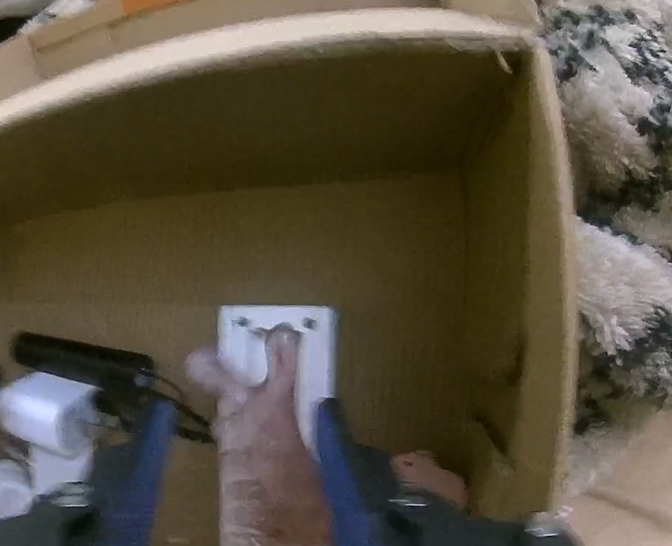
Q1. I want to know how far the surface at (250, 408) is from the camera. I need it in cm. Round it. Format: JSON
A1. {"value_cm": 17}

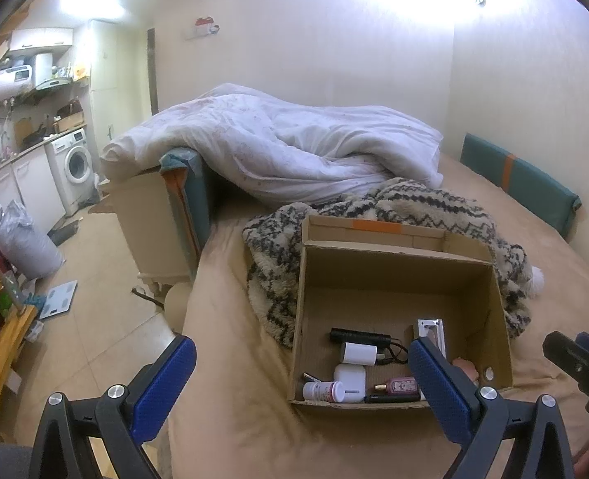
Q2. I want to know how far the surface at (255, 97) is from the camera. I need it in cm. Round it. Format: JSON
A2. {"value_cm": 125}

